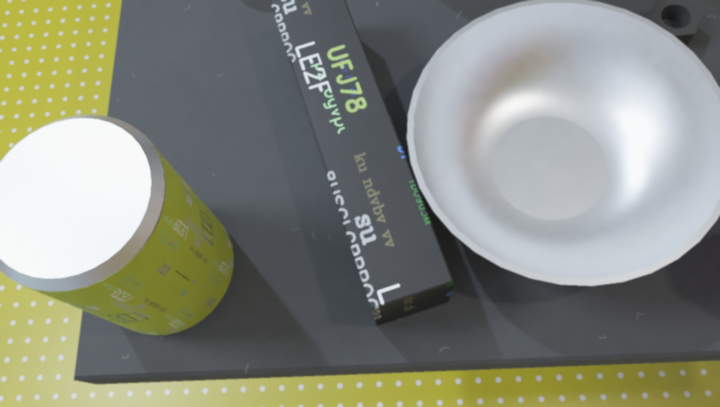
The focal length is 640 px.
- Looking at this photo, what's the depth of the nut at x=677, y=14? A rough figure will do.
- ~37 cm
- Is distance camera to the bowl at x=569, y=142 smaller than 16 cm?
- no
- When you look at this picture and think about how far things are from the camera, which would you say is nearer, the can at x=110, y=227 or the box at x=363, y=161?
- the can
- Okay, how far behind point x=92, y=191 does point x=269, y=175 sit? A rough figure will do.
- ~12 cm
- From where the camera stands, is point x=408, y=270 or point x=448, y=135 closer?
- point x=408, y=270
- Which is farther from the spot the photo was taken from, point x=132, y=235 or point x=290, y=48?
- point x=290, y=48
